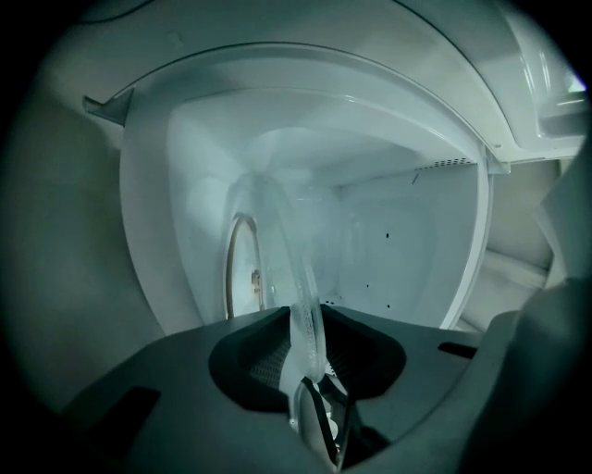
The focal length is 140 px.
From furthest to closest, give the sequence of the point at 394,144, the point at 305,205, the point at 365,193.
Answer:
the point at 305,205 > the point at 365,193 > the point at 394,144

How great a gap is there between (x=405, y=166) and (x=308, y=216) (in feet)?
0.62

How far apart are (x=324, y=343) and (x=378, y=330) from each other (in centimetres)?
5.1

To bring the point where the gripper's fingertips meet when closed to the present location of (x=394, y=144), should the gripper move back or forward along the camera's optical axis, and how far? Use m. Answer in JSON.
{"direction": "back", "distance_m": 0.040}

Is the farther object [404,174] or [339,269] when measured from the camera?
[339,269]

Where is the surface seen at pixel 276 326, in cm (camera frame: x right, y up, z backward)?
(-1.5, -5.6, -7.8)

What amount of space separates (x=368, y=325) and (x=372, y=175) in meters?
0.17

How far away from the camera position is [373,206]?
0.634 feet

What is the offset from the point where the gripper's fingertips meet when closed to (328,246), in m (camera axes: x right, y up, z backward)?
(0.055, 0.033, -0.184)

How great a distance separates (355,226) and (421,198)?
0.14m

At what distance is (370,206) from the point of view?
20.0 centimetres

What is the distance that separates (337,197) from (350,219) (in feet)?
0.17

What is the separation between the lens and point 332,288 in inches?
12.63

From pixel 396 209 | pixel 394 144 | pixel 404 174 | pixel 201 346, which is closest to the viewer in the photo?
pixel 201 346

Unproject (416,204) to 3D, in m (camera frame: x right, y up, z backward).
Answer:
(0.122, 0.034, -0.118)

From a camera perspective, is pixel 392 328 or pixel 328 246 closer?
pixel 392 328

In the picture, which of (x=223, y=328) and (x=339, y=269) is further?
(x=339, y=269)

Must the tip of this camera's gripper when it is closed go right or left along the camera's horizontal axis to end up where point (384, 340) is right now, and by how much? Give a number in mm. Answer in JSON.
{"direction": "right", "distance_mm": 29}

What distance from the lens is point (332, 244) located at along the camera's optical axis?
11.55 inches

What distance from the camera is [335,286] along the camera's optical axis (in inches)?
12.60

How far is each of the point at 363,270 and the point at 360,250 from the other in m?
0.04

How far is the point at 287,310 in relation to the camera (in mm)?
92

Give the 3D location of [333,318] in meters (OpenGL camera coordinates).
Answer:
(0.021, -0.051, -0.078)

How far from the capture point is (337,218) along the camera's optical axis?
0.28m

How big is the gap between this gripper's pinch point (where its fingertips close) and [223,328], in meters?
0.07

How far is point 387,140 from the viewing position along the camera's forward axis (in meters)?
0.07

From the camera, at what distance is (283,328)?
0.09m
